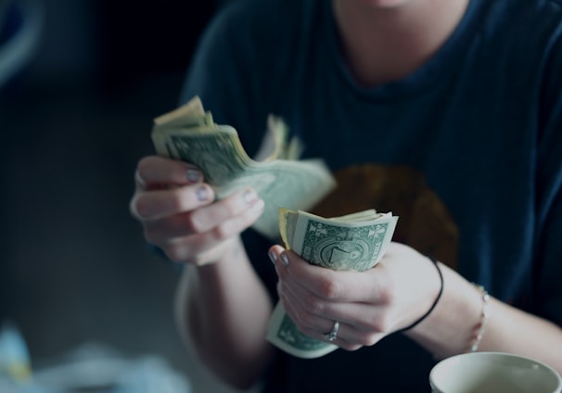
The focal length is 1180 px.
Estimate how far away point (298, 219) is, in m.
0.82
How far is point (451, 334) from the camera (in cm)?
90.3
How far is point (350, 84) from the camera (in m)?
1.09
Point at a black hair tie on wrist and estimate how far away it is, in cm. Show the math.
Pixel: (434, 303)
Opposite edges: (404, 331), (440, 270)
Size in the image = √((440 − 404)² + (331 − 270)²) = 71 px
Physical size ≈ 5.3 cm
Distance = focal length × physical size / size in the image = 1180 × 5.3 / 71 = 88.1 cm
